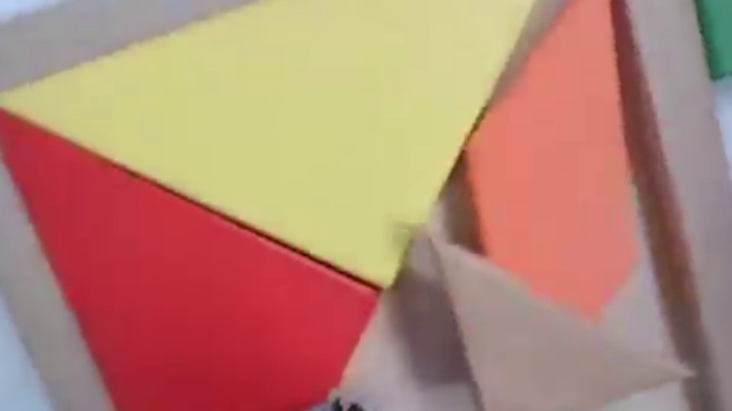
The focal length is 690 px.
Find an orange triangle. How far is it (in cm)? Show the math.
Location: (552, 165)
Edges: (466, 157), (624, 138)
Apparent size = sqrt((624 - 466)^2 + (157 - 138)^2) = 159 px
Actual size ≈ 2.6 cm
Distance from the camera = focal length * actual size / apparent size = 690 * 2.6 / 159 = 11.3 cm
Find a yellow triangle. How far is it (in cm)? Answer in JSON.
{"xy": [294, 106], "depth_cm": 10.6}
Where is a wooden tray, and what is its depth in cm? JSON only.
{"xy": [705, 242], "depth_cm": 11.6}
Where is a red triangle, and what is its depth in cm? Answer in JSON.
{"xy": [187, 320], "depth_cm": 11.4}
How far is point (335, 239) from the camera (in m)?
0.111
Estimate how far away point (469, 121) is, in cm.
10.8
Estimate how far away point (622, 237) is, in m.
0.116
